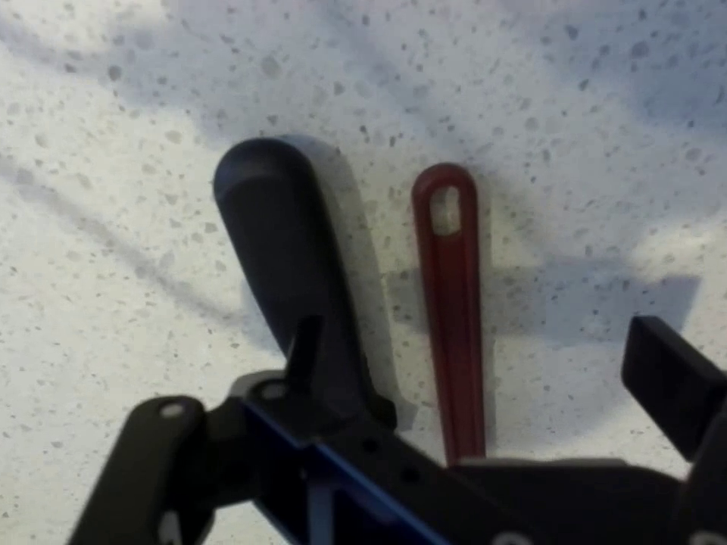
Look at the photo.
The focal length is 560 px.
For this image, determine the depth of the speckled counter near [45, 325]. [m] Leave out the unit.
0.195
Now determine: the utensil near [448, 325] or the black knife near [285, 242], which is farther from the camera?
utensil
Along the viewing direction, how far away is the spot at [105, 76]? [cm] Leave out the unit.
14.8
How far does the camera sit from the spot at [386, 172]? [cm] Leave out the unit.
16.6
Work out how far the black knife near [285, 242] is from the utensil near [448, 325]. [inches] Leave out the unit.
2.7
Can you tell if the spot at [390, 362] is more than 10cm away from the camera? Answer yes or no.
yes
